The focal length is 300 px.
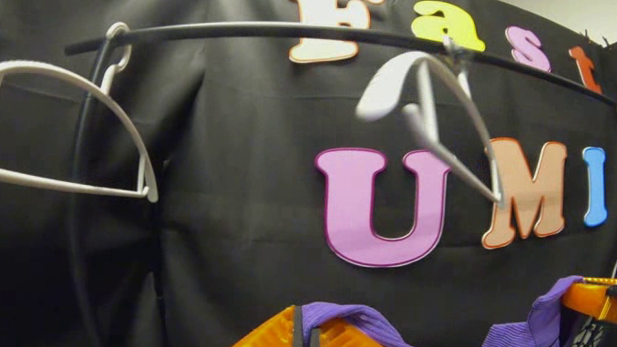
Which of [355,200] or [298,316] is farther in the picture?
[355,200]

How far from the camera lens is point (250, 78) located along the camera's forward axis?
2.006ft

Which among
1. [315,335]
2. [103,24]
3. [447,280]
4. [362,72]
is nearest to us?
[315,335]

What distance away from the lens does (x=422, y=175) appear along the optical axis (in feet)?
1.880

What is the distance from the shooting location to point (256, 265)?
20.70 inches

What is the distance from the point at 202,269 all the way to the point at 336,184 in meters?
0.326

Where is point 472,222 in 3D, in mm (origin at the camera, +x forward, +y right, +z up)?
(556, 357, -122)

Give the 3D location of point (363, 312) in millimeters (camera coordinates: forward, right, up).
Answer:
(128, 27, -79)

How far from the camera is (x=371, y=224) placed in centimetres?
56.7

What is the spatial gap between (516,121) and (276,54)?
0.623 meters

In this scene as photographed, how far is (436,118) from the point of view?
0.588 m

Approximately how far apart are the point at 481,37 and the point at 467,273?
2.387ft

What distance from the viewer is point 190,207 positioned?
1.732 feet

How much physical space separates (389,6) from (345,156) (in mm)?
526

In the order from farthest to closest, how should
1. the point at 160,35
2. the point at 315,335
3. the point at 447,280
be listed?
the point at 447,280
the point at 160,35
the point at 315,335

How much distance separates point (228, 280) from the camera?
20.16 inches

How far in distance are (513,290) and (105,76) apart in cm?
87.3

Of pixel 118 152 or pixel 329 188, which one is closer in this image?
pixel 118 152

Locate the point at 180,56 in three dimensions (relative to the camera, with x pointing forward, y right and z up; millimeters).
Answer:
(518, -264, 274)

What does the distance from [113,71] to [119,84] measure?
0.701ft

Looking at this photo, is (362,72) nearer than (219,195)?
No

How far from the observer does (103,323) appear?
13.25 inches

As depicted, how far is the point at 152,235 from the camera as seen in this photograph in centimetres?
49.4
